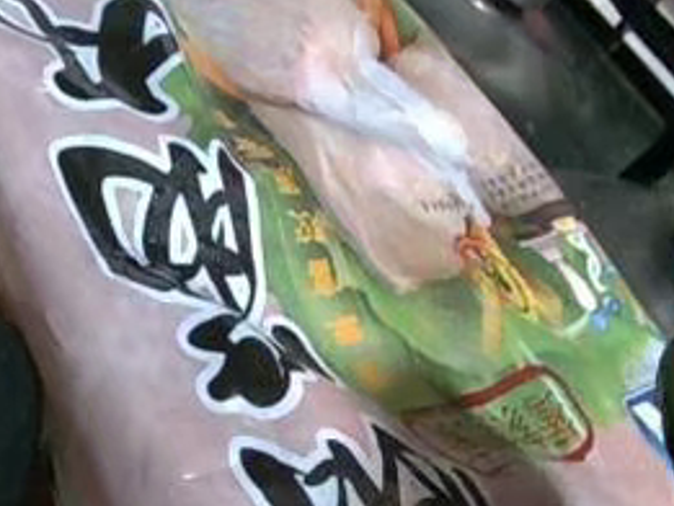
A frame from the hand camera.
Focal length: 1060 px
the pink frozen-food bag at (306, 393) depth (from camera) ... 11 centimetres
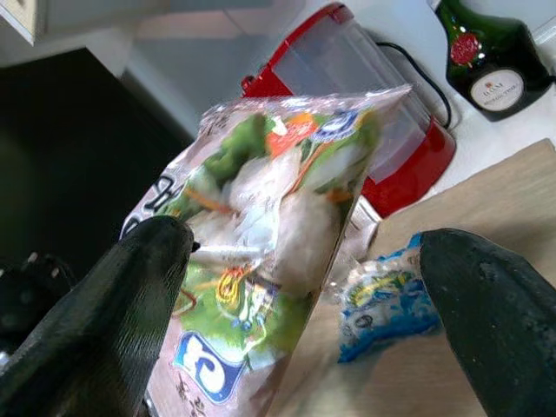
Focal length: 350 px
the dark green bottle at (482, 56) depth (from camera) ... 45 centimetres
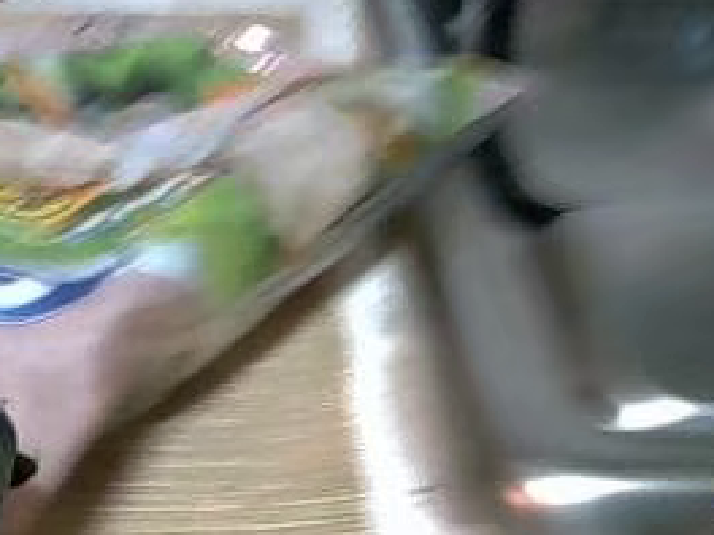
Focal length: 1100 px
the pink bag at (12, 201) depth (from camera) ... 17 centimetres
